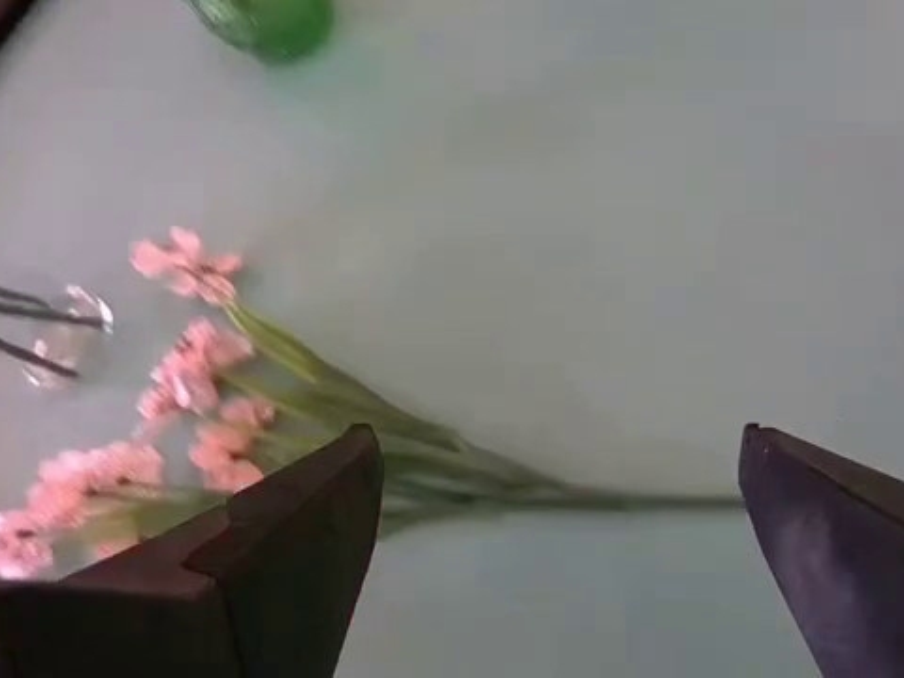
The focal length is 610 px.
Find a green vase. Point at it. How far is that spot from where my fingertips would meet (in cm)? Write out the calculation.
Where the fingertips would meet: pixel (566, 451), depth ≈ 11.0 cm
Green vase: pixel (285, 31), depth ≈ 30.9 cm
Ahead = object depth - fingertip depth = 30.9 - 11.0 = 19.9 cm
Right of the fingertips ≈ -12.5 cm
Down from the fingertips ≈ -17.9 cm
Distance = √(ahead² + right² + down²) = √(19.9² + (-12.5)² + (-17.9)²) = 29.5 cm
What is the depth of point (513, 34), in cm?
31.4
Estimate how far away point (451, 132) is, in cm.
30.5
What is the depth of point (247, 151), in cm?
32.5
